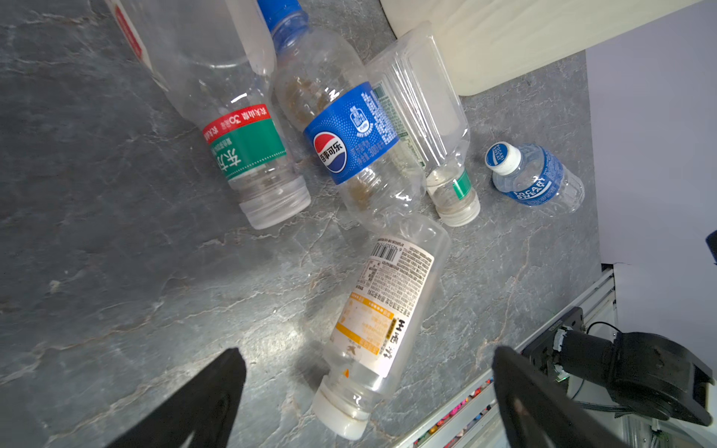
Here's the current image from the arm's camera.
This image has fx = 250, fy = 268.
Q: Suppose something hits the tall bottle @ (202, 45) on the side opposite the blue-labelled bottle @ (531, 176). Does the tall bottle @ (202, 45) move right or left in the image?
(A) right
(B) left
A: (A) right
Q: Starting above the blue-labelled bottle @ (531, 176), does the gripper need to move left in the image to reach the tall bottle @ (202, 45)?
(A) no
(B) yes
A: (B) yes
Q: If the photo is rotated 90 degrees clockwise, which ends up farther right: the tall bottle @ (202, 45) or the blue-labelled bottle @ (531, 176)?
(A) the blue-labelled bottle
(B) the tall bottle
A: (B) the tall bottle
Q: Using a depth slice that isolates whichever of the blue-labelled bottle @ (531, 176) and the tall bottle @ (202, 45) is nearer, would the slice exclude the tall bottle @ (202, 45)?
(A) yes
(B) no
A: (B) no
